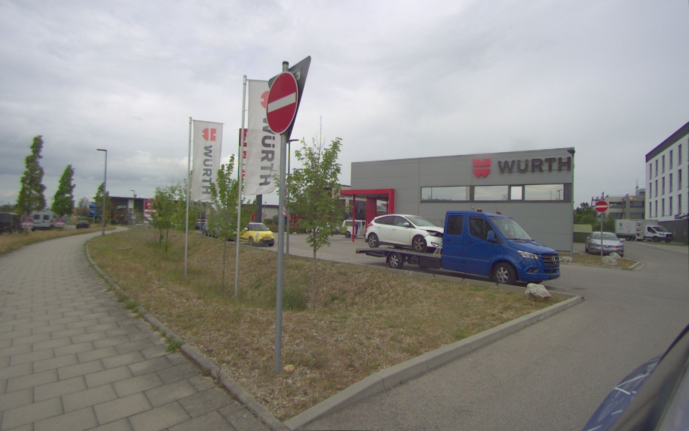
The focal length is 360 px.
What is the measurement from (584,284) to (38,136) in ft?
112

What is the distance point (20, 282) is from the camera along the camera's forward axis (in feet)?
25.5

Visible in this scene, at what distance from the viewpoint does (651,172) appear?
62459 millimetres

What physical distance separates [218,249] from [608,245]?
25744 mm

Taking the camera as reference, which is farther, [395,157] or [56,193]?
[56,193]

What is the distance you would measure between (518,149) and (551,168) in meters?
2.41

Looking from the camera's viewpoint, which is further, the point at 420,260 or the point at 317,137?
the point at 420,260

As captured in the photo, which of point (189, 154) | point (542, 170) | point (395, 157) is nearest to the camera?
point (189, 154)

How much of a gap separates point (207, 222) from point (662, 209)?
227 ft

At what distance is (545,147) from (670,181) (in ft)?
148

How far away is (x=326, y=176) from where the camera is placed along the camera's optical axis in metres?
9.75

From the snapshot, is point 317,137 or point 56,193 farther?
point 56,193

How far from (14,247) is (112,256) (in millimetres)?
7556

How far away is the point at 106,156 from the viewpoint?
30391 millimetres

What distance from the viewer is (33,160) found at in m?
26.0

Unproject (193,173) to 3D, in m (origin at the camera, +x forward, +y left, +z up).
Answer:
(18.00, 7.37, 1.86)

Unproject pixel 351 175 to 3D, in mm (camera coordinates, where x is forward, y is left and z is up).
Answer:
(31186, -1039, 2991)

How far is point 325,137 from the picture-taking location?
33.5ft

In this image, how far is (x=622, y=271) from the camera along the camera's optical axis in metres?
14.0

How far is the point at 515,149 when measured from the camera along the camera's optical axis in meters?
24.5

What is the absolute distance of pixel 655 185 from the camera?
60989 mm

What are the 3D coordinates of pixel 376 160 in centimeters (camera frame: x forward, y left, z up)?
(3006, -306, 414)

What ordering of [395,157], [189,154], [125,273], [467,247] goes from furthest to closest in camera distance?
[395,157]
[189,154]
[467,247]
[125,273]
